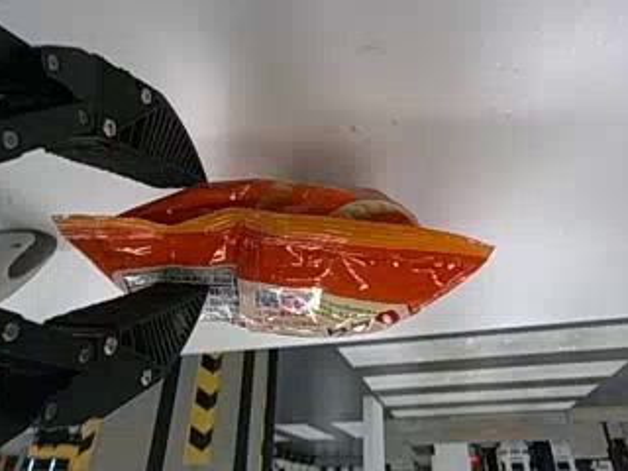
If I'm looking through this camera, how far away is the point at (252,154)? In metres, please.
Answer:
The camera is 0.277 metres from the point at (252,154).
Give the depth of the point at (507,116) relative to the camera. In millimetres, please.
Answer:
Approximately 240 millimetres.
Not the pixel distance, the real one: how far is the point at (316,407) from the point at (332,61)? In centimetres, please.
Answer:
Best guess: 540.8 centimetres.
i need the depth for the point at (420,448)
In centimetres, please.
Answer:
That's 822.7 centimetres.
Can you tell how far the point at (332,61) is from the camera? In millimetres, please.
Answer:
The depth is 215 millimetres.
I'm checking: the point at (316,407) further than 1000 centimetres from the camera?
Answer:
No
